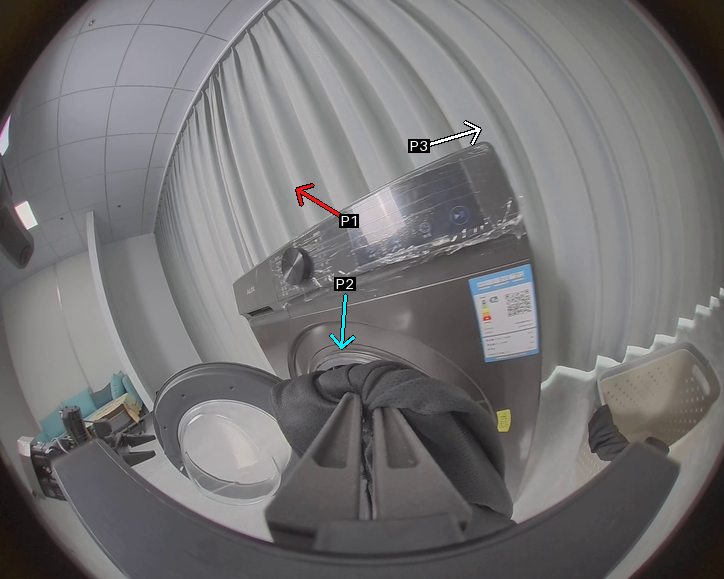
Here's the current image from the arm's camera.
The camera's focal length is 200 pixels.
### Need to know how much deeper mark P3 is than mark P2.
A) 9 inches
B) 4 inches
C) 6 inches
C)

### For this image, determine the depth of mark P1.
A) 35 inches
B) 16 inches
A)

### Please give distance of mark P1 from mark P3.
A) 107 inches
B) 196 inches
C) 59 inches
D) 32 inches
D)

